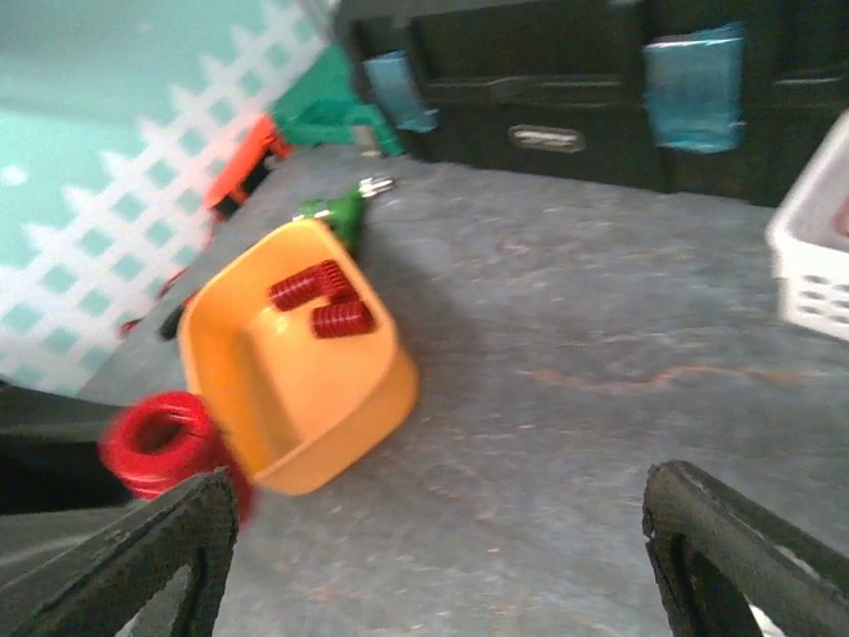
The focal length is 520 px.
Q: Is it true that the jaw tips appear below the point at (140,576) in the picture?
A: No.
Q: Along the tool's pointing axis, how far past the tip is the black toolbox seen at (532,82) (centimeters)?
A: 32.7 cm.
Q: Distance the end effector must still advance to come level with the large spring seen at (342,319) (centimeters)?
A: 32.3 cm.
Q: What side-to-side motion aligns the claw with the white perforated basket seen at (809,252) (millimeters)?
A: Right: 179 mm.
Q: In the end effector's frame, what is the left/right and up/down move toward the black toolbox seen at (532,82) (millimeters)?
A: Right: 72 mm and up: 56 mm.
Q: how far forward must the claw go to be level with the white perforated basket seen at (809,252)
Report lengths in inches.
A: 6.3 in.
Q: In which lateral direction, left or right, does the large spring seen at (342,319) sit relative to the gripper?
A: Left.
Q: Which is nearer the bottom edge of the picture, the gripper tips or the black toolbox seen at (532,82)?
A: The gripper tips.
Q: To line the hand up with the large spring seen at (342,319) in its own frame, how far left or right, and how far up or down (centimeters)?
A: Left: 7.4 cm and down: 13.0 cm.
